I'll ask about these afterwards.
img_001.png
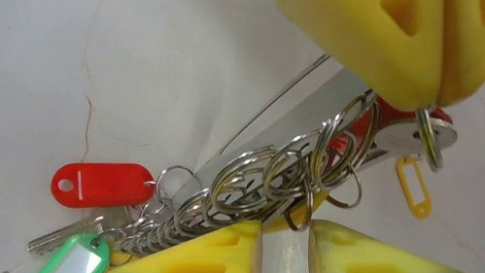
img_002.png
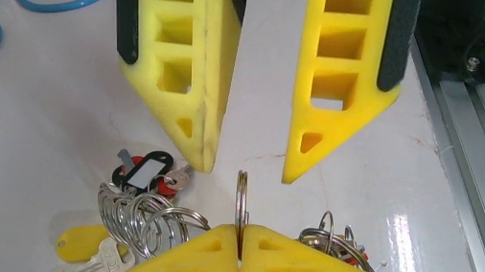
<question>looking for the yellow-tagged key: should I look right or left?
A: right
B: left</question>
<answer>B: left</answer>
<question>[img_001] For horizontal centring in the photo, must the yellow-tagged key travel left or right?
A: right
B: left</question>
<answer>B: left</answer>
